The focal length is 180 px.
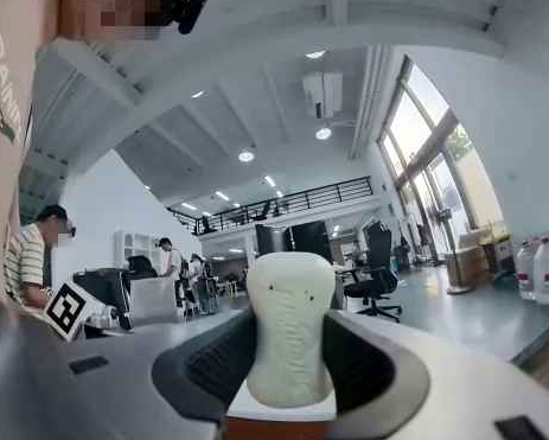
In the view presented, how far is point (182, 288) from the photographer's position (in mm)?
2953

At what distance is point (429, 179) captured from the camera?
315.8cm

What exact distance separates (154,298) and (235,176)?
262.44 inches

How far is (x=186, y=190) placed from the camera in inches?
314.65

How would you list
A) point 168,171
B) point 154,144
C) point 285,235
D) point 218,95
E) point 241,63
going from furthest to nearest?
point 168,171 → point 154,144 → point 218,95 → point 285,235 → point 241,63

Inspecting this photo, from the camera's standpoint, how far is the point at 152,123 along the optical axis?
4959 mm

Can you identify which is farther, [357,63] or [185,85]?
[357,63]

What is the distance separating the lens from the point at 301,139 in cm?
707.7

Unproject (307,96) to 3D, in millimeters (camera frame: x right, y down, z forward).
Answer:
(919, -3610, 4583)

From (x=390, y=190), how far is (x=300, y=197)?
11.200ft

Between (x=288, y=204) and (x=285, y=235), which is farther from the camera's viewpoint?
(x=288, y=204)

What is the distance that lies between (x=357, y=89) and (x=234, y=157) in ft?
18.051

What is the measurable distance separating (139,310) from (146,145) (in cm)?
670.1

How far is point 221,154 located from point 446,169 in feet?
25.082

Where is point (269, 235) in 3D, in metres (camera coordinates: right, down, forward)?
(-0.043, 0.138, 1.597)

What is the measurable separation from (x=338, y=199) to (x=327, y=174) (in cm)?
111.8

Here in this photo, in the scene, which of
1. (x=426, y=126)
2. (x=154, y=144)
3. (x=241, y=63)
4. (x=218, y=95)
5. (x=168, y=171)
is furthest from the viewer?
(x=168, y=171)

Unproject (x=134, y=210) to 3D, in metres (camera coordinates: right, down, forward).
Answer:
(-3.108, -0.215, 3.472)

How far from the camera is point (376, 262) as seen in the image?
1904mm

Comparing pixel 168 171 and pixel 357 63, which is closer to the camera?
pixel 357 63

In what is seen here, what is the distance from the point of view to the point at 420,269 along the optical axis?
12.006 ft

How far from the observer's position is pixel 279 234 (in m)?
1.696

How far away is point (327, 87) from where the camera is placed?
417.7 cm
